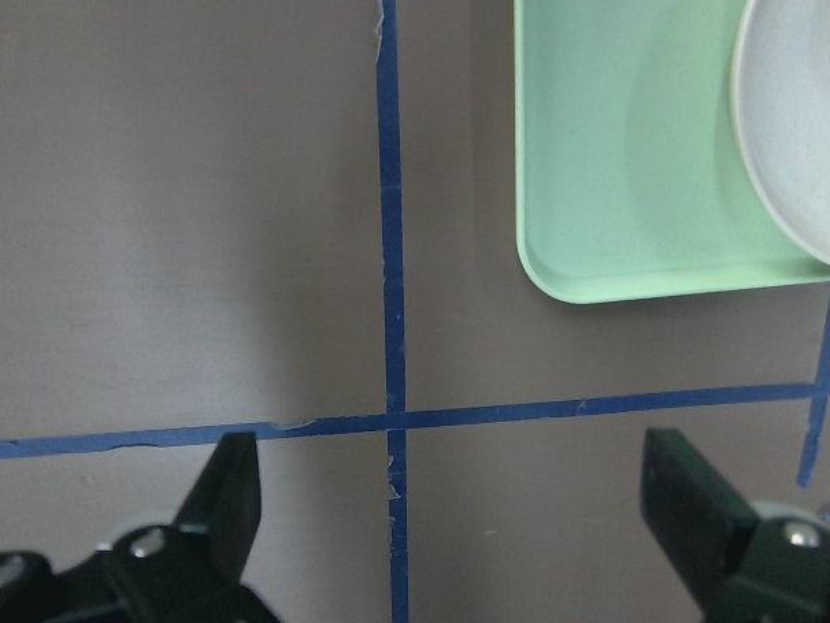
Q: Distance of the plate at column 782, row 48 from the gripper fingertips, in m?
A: 0.264 metres
